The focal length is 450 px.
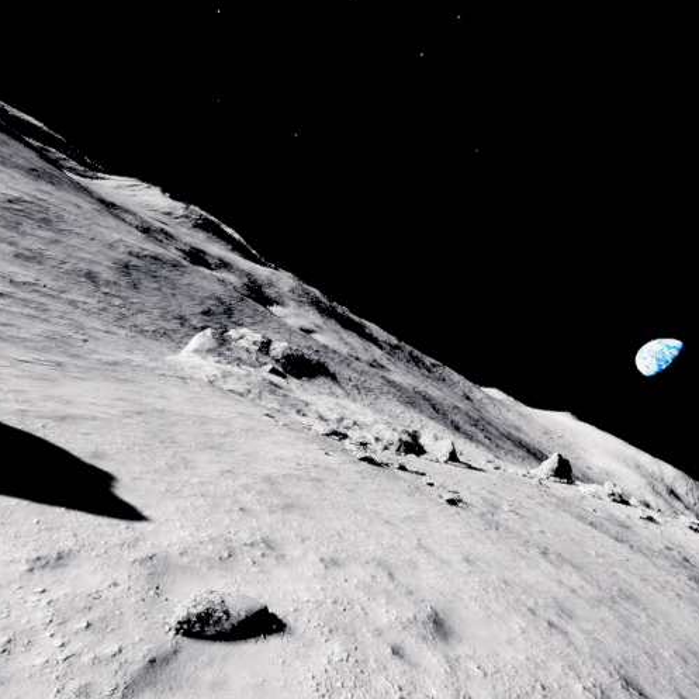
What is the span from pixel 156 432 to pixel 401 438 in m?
23.5

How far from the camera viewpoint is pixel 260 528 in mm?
8112

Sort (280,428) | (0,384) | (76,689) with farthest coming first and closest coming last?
(280,428) → (0,384) → (76,689)

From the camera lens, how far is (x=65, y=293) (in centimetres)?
4168

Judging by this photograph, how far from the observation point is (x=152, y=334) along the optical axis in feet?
148

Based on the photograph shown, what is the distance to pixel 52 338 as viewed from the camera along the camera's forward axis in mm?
22198

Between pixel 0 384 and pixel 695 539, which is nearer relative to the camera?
pixel 0 384

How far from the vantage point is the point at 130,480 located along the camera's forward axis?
8260 millimetres

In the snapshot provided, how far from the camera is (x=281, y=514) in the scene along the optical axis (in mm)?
9238

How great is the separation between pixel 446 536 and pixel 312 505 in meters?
3.79

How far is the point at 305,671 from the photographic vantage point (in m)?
4.56

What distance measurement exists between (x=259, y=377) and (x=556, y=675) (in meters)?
32.1

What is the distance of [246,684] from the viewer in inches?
162

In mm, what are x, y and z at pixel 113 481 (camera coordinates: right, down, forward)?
(-4178, 2357, 7928)

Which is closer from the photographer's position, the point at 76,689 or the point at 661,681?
the point at 76,689

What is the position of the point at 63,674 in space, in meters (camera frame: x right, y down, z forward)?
(-2.29, 2.61, 3.59)

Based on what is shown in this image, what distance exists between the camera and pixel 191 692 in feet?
12.5

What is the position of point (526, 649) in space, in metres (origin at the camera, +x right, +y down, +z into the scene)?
(2.62, 4.45, 6.66)

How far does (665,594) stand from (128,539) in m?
16.1

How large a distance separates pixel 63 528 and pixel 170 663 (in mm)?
2811

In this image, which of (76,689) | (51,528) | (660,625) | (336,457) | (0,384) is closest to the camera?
(76,689)

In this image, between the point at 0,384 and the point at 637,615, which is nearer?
the point at 637,615

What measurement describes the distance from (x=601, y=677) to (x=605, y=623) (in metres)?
2.93
